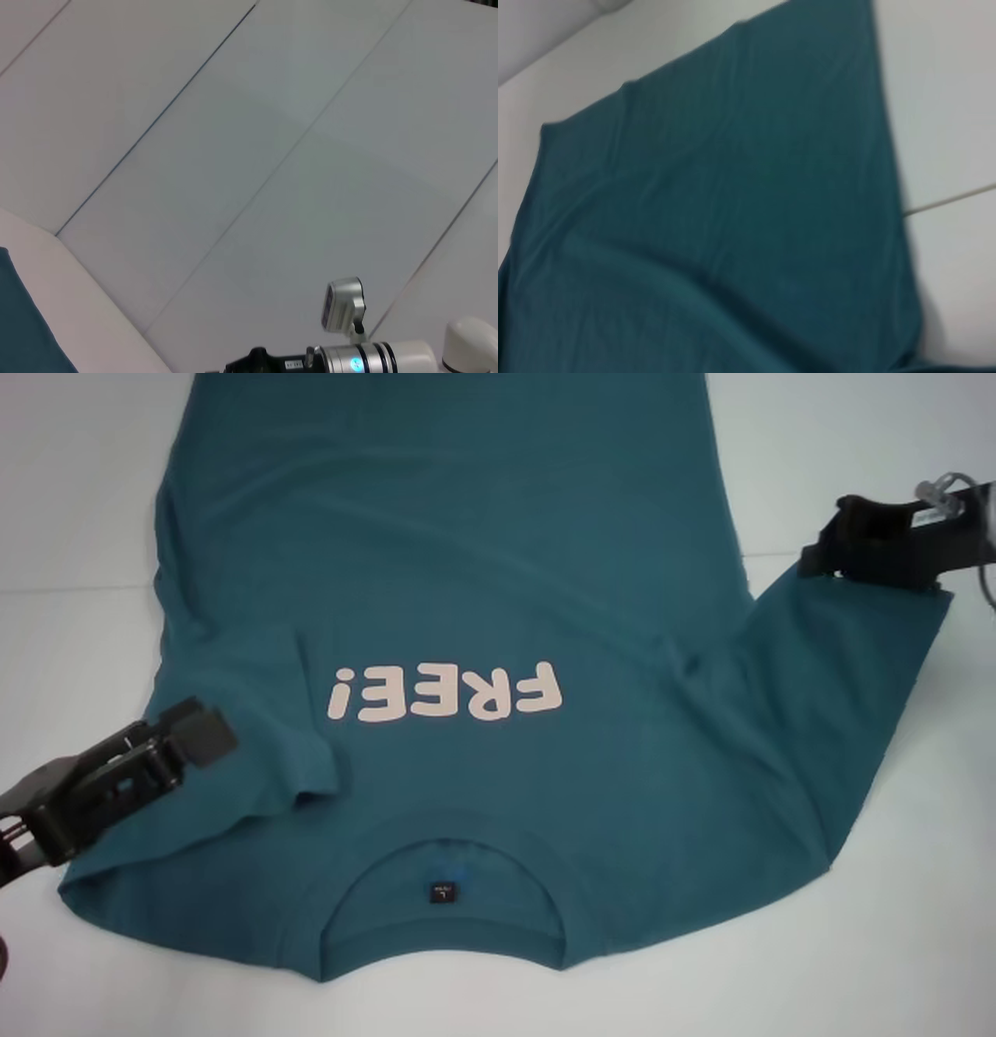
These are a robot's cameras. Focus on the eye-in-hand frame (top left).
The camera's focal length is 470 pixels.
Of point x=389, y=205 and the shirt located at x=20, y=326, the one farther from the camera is point x=389, y=205.
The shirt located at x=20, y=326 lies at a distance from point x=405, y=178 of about 28.6 in.
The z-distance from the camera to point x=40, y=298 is 30.7 in.
